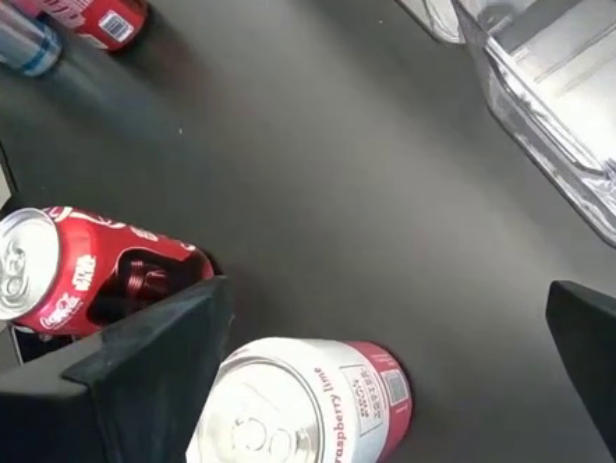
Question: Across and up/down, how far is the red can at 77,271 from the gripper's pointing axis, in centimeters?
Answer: Left by 14.1 cm, down by 4.6 cm

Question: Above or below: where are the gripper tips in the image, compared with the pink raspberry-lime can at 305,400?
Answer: Above

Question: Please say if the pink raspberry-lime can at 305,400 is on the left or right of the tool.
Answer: Left

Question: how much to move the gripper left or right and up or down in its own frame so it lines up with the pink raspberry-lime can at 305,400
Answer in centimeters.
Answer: Left by 2.5 cm, down by 6.1 cm

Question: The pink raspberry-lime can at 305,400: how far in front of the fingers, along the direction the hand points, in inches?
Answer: Approximately 1.1 in

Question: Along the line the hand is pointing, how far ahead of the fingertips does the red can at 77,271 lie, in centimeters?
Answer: Approximately 9.8 cm

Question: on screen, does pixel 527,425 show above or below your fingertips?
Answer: Below

